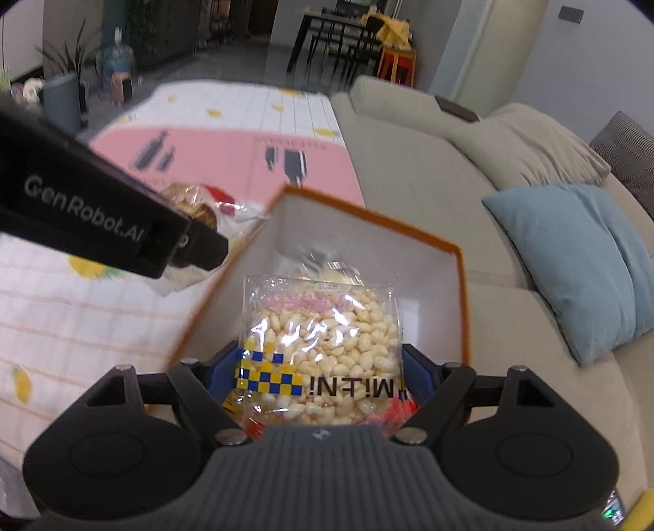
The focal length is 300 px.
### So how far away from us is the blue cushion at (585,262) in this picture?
39.0 centimetres

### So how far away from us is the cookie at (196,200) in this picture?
13.1 centimetres

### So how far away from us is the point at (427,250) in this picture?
33.0 centimetres

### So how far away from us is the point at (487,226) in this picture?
56.2 centimetres

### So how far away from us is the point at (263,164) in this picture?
54.8 centimetres

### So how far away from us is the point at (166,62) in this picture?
240.4 centimetres

